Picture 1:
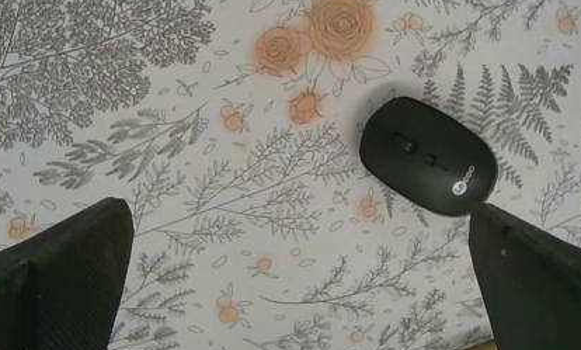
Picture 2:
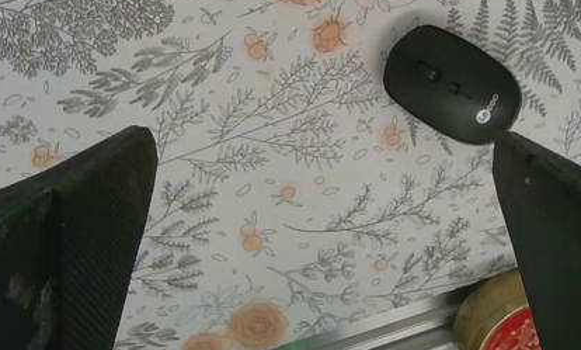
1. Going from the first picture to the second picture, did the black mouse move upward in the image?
Yes
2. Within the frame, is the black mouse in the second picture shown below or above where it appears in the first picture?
Above
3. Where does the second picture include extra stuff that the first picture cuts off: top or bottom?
Bottom
